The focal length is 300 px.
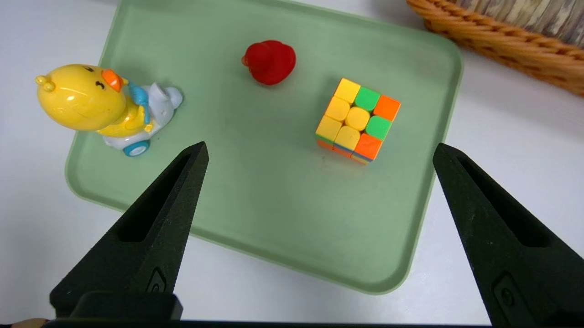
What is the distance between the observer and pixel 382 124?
9.80 inches

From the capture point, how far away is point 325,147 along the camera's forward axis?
301 mm

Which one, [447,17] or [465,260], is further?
[465,260]

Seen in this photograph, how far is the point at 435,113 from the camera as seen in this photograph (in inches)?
11.75

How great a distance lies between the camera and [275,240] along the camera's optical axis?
0.306m

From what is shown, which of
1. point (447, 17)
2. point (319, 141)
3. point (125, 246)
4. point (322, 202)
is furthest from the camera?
point (322, 202)

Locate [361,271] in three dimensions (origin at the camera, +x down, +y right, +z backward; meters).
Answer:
(0.106, 0.067, -0.294)

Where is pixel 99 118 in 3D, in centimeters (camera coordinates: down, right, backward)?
(-3.8, -15.6, -23.6)

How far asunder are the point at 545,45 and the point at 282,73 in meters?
0.213

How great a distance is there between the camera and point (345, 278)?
11.63 inches

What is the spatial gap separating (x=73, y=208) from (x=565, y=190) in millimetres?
515

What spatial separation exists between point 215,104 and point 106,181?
15.0 cm

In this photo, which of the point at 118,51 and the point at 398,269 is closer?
the point at 398,269

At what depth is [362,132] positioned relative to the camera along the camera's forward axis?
0.253 meters

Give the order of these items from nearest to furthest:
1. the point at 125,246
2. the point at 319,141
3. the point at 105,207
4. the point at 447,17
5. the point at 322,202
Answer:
the point at 125,246, the point at 447,17, the point at 319,141, the point at 322,202, the point at 105,207

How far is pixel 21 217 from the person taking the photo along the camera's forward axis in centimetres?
34.0

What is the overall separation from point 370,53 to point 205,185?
0.737 feet

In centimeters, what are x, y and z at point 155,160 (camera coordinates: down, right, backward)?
(-0.7, -15.3, -32.6)

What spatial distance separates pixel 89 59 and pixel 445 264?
0.454m

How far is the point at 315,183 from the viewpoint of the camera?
1.003 feet

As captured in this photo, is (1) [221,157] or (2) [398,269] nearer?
(2) [398,269]

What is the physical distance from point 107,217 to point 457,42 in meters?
0.418

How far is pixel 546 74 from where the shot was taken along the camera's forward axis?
0.914ft
